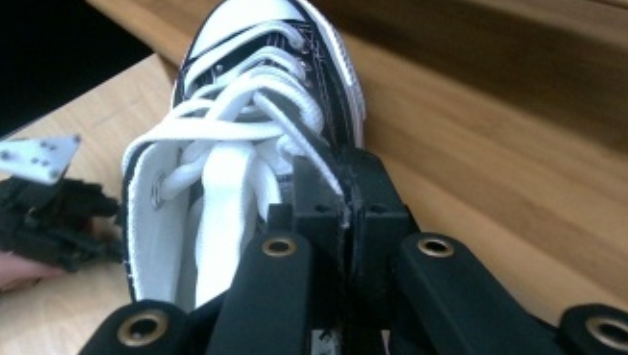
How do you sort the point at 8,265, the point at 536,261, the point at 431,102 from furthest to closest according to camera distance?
the point at 8,265 → the point at 431,102 → the point at 536,261

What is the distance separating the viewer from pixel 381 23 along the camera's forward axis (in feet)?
0.911

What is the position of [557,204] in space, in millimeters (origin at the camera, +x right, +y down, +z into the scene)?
(101, 11, 178)

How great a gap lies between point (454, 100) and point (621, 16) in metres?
0.123

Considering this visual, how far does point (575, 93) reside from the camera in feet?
0.712

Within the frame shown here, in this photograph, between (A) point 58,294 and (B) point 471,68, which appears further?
(A) point 58,294

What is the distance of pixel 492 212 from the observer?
17.7 cm

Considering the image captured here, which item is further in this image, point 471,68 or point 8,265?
point 8,265

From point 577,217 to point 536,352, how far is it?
14.3cm

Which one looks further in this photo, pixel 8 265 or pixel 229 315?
pixel 8 265

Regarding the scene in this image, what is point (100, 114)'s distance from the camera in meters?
0.547

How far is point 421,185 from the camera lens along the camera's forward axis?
18.7cm

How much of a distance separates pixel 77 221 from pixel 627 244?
39.2 centimetres

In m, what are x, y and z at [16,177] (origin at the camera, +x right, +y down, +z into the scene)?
(-0.249, 0.000, 0.334)

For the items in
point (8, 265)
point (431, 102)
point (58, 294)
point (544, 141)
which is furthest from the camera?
point (58, 294)

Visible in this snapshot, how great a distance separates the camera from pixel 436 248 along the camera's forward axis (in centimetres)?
7.7

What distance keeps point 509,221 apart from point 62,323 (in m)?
0.376

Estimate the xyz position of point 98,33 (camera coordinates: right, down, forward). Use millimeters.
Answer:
(-372, -249, 690)

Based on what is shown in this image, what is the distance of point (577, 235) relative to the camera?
168 mm

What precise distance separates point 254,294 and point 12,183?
0.363 metres

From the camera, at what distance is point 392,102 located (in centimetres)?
22.7

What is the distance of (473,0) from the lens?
0.923ft

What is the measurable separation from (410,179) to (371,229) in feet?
0.378
